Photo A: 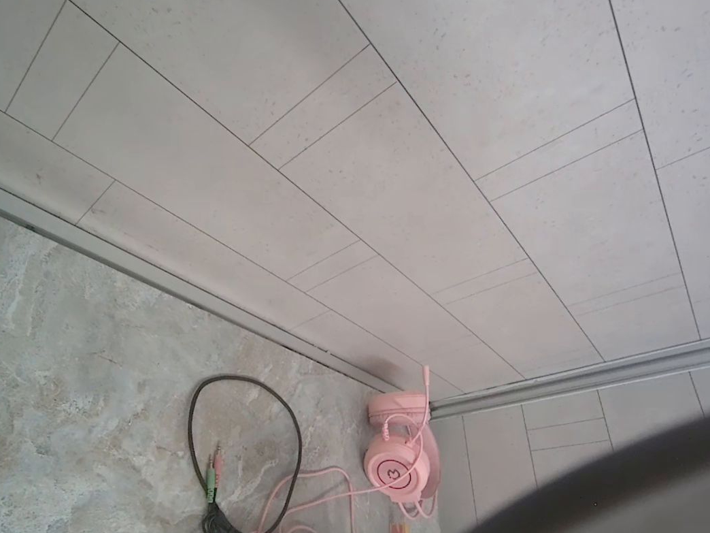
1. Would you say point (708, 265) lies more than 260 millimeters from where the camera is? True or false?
True.
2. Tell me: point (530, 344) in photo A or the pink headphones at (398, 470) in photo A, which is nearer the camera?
The pink headphones at (398, 470) in photo A.
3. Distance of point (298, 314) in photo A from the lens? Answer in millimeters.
670 millimeters.
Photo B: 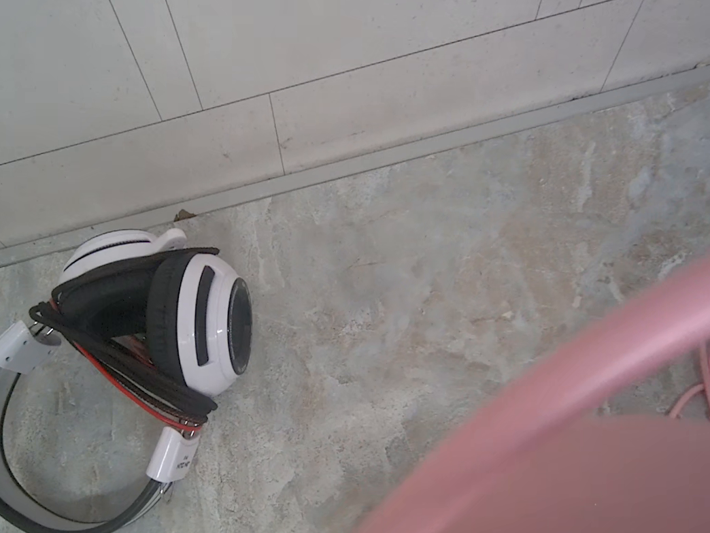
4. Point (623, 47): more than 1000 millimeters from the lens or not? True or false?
False.
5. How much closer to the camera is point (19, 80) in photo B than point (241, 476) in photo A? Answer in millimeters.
163 millimeters.
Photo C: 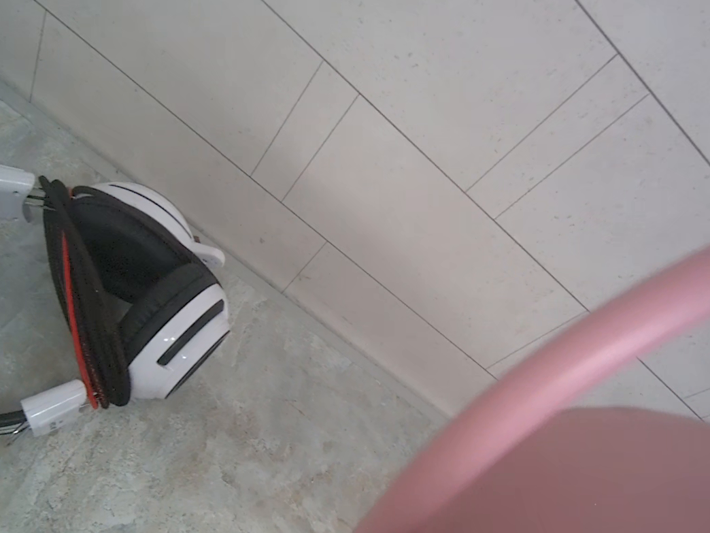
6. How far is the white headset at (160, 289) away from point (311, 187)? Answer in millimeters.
209 millimeters.
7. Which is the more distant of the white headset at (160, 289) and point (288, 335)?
Point (288, 335).
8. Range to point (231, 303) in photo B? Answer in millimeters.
301 millimeters.
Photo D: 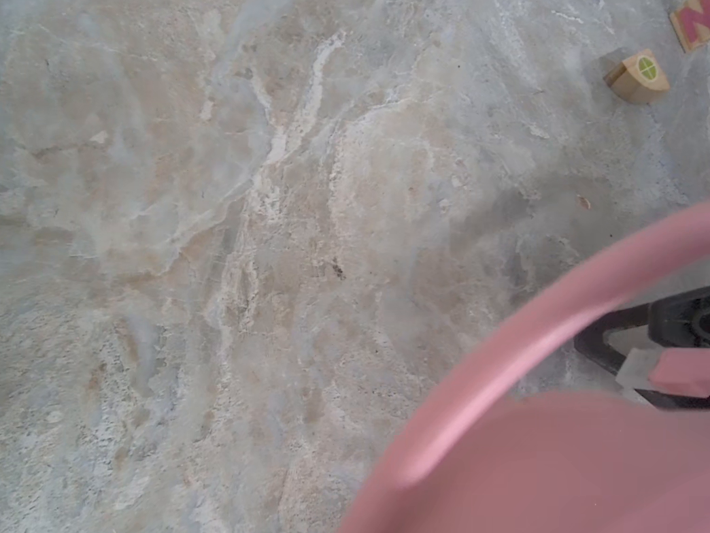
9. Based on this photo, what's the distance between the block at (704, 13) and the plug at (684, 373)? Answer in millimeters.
300 millimeters.
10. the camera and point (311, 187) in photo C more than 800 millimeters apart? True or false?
False.
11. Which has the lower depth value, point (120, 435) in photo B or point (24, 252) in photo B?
Point (120, 435) in photo B.
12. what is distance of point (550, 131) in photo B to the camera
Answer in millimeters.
484 millimeters.
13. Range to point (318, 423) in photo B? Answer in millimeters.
338 millimeters.
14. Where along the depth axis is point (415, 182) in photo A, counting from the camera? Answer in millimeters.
476 millimeters.
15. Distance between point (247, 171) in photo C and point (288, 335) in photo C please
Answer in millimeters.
158 millimeters.
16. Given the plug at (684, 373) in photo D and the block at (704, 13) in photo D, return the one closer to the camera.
The plug.
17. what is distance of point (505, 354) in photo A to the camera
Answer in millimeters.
833 millimeters.
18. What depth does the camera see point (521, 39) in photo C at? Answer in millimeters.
371 millimeters.
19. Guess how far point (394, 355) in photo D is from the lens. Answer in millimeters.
241 millimeters.
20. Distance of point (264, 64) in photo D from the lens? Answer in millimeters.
260 millimeters.
